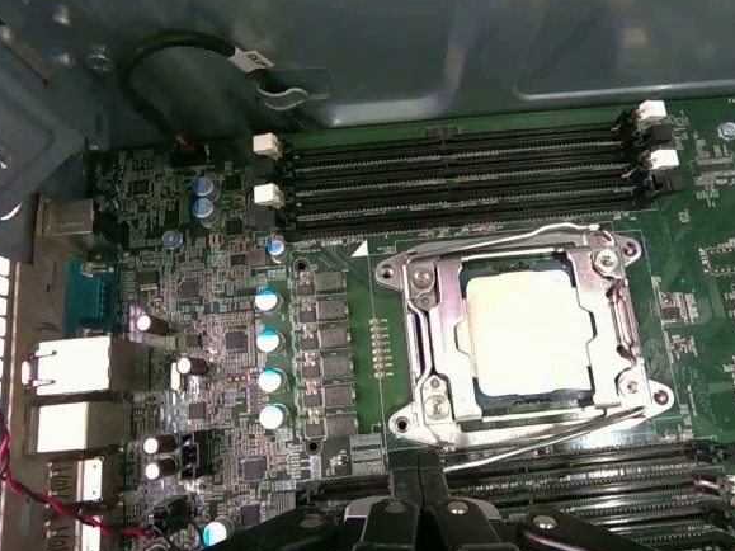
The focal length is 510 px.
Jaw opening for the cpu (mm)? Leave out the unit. 46
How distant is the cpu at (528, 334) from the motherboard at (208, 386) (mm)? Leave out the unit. 116
